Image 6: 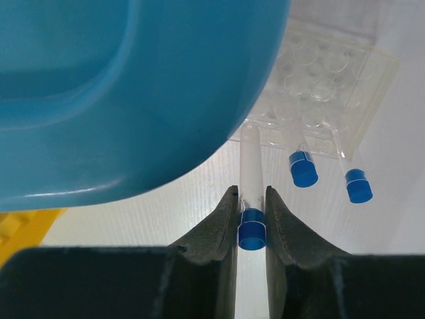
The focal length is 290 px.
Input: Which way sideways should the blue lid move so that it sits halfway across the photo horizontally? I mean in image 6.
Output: left
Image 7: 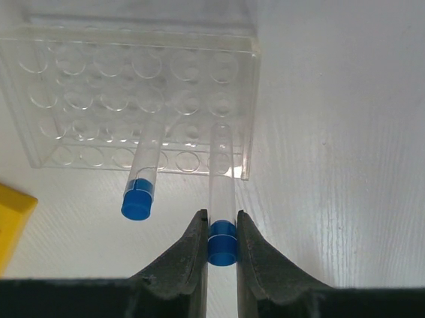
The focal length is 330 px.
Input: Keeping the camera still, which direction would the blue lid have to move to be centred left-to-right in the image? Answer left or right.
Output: right
